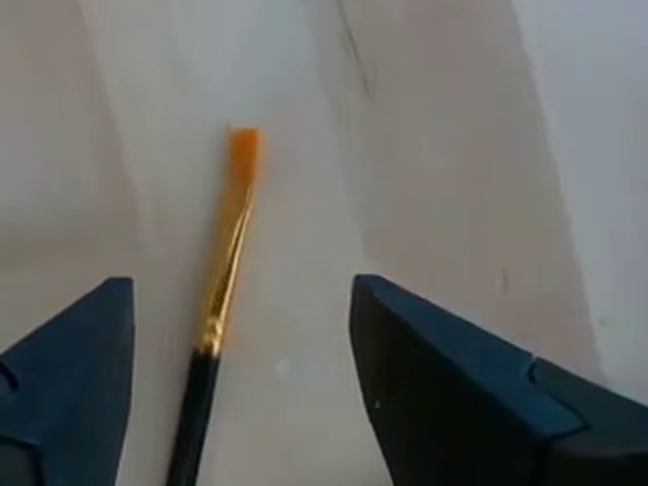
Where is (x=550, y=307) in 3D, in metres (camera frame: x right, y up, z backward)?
(0.049, -0.014, -0.161)

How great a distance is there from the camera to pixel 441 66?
150mm

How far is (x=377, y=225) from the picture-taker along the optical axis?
0.15m

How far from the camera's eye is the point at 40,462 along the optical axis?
2.24 inches

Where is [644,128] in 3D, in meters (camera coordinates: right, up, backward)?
(0.069, 0.026, -0.161)

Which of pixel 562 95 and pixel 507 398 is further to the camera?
pixel 562 95

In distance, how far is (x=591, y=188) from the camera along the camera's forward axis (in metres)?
0.16

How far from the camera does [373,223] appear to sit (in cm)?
14.9

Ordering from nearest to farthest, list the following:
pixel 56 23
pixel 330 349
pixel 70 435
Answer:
pixel 70 435 < pixel 56 23 < pixel 330 349

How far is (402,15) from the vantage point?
14.6cm

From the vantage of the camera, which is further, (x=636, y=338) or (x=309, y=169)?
(x=636, y=338)

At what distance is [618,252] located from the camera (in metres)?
0.16

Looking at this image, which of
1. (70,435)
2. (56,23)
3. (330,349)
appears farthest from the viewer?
(330,349)

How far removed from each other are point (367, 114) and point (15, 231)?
0.259 feet

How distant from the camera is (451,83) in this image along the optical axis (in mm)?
150

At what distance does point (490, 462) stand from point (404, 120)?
0.09m

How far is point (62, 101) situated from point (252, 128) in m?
0.04

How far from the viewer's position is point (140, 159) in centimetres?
13.6

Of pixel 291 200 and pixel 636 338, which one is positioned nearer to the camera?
pixel 291 200

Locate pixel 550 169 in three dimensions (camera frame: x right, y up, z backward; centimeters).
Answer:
(4.8, 1.6, -15.8)

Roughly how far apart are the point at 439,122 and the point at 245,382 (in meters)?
0.07

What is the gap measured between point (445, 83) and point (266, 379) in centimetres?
7.5

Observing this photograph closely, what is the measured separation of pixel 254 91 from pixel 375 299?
0.06m
